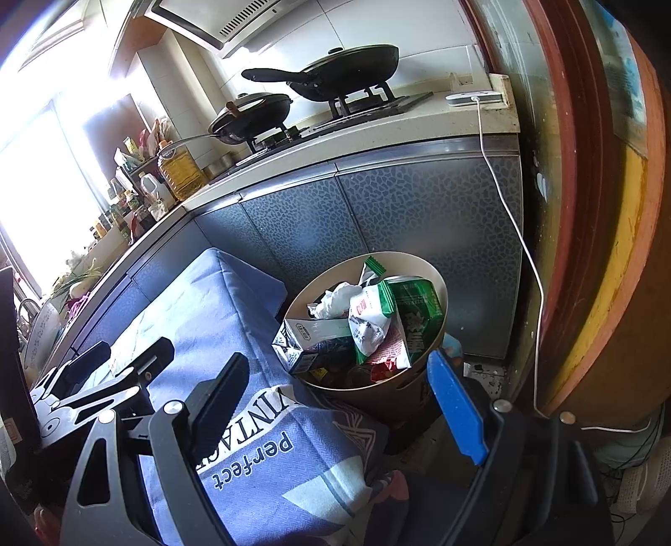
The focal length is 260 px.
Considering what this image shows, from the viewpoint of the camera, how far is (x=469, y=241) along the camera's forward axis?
0.473 metres

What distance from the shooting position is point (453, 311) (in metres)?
0.638

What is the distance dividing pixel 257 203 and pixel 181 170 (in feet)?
2.332

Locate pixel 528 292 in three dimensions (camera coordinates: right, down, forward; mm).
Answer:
(421, 14, 455)

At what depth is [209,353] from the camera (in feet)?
0.933

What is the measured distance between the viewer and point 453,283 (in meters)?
0.574

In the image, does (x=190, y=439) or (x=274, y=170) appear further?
(x=274, y=170)

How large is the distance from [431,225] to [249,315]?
1.272ft

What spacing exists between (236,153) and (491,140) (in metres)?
1.252

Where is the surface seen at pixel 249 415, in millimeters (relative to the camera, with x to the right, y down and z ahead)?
(-85, 124, 214)

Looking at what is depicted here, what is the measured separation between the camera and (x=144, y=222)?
1043 millimetres

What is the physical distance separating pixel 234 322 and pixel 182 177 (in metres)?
1.137

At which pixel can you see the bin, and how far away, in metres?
[436, 294], 0.268 metres

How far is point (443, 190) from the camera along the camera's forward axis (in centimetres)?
42.5

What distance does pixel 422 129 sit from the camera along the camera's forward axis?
1.136 feet

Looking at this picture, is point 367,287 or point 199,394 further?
point 367,287

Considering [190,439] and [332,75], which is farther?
[332,75]

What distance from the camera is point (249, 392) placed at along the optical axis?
22.6cm
